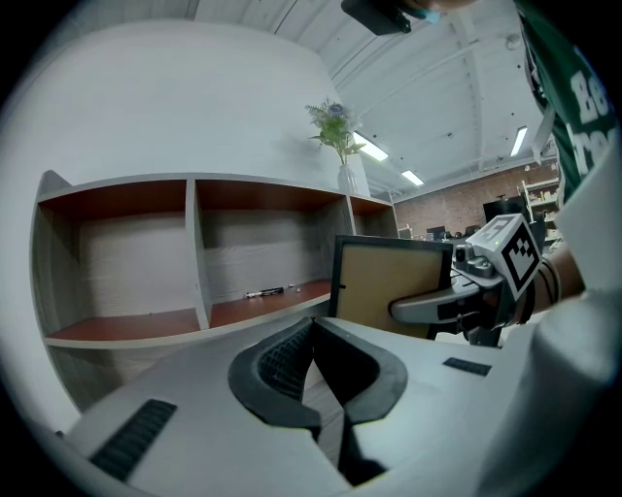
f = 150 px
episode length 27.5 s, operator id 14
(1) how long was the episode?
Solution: 27.5 s
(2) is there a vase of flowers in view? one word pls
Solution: Yes
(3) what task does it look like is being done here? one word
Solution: Shelving
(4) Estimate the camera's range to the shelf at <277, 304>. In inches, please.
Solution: Approximately 10.6 in
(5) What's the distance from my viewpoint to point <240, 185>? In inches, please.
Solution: Approximately 9.3 in
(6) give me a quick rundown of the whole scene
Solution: A wrist or handheld gripper with dark fingers faces a grey wood shelf unit with reddish-brown shelf surfaces, mostly empty apart from a pen-like item, with a vase of flowers on top. On the right, another gripper with a black-and-white marker cube is at a dark-framed tan panel, next to a person in a green shirt. Behind them is a room with a brick wall, ceiling lights and more shelving.
